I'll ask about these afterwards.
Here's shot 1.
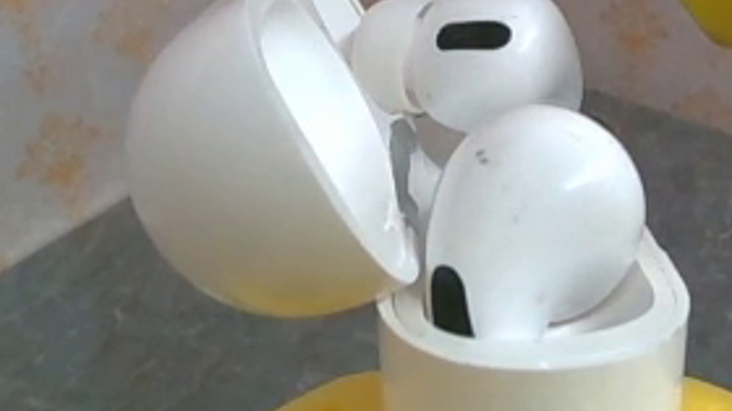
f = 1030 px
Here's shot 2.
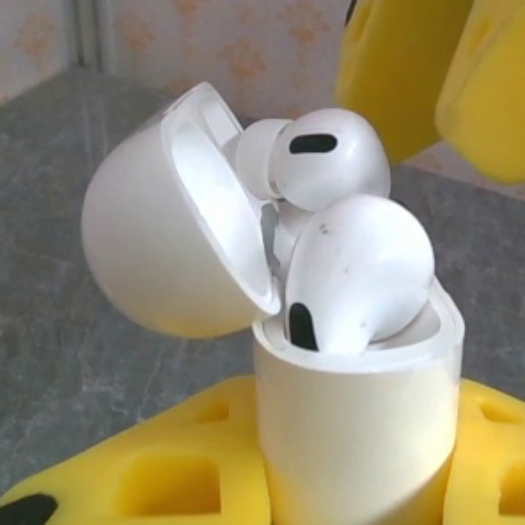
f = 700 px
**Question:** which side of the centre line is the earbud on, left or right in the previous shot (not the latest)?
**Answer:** right

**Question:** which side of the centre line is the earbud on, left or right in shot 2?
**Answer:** right

